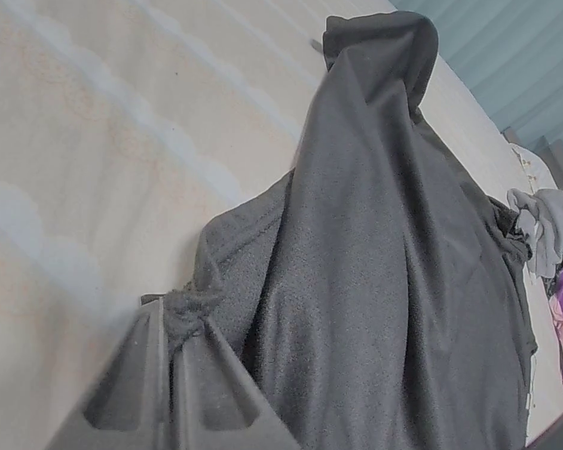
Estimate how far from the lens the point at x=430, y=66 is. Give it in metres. 0.293 metres.
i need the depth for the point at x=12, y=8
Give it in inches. Around 3.5 inches.
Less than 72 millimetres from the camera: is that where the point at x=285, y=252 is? No
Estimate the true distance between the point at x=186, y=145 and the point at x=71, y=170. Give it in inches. I get 2.2 inches.
